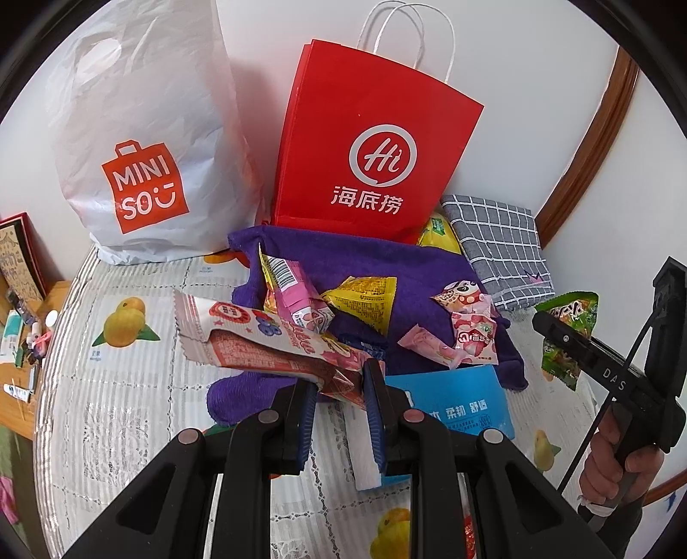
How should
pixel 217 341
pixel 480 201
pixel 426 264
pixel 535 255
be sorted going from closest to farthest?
pixel 217 341, pixel 426 264, pixel 480 201, pixel 535 255

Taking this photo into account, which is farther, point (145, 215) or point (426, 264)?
point (426, 264)

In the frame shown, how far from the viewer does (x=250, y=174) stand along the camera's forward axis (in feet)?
0.918

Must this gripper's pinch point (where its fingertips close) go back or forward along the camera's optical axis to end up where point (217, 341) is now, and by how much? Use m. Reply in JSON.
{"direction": "back", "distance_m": 0.058}

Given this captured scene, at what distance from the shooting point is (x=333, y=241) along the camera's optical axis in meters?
0.348

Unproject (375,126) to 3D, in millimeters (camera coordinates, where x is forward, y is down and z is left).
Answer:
(244, -189, -41)

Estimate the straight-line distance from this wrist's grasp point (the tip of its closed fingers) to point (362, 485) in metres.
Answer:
0.125

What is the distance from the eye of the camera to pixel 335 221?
343mm

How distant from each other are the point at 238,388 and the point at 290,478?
87 mm

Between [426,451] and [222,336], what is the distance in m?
0.067

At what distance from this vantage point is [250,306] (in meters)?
0.237

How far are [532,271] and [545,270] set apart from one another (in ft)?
0.246

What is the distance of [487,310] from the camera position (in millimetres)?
314

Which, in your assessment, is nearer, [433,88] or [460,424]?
[460,424]

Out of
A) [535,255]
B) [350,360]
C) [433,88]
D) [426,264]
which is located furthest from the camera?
[535,255]

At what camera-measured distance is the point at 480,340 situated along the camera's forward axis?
0.292 m

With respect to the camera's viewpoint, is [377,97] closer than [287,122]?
Yes

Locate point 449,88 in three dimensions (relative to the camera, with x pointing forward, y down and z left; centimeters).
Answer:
(21.0, -24.0, -12.7)

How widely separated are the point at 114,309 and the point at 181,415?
152 millimetres

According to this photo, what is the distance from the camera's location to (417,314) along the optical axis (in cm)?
33.5

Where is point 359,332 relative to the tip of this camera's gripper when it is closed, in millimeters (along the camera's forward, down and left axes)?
(161, 2, -24)

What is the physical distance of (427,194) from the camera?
1.084 ft

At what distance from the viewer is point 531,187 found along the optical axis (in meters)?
0.481

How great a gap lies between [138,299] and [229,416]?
175 mm

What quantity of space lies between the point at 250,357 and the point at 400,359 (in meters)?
0.233

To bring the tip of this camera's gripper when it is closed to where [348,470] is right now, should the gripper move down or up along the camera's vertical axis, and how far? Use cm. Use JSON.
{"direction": "down", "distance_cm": 11.4}

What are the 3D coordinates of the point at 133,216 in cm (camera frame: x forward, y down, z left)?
(21.1, -8.8, 22.1)
